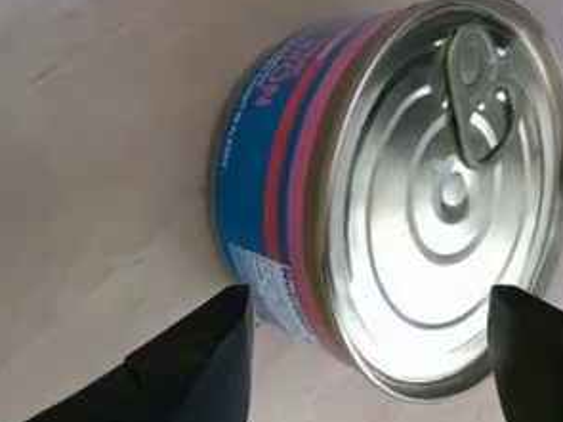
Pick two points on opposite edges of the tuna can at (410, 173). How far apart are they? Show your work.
Actual span ≈ 9.0 cm
Edges: (245, 78), (554, 257)
Span in the image = √((554 − 245)² + (257 − 78)²) = 357 px
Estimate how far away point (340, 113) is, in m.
0.112
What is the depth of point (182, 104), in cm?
13.4
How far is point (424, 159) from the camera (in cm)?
12.6
